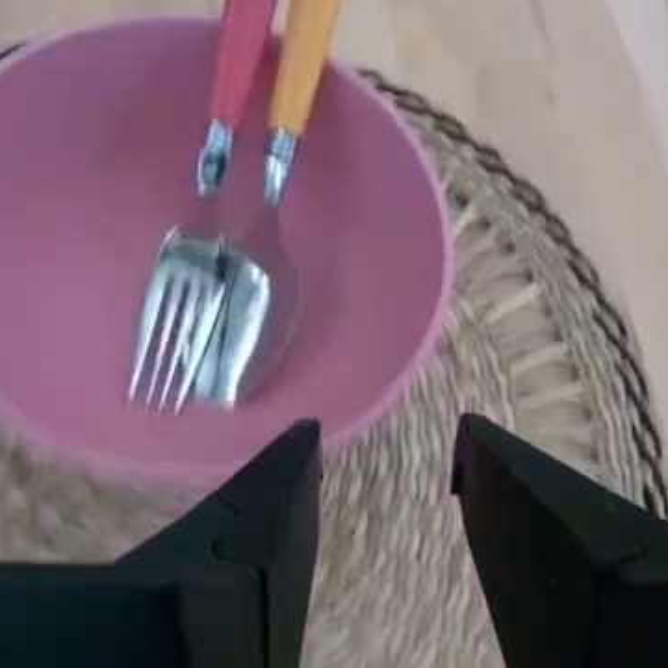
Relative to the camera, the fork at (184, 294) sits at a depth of 21.2 cm.
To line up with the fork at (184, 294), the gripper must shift left.
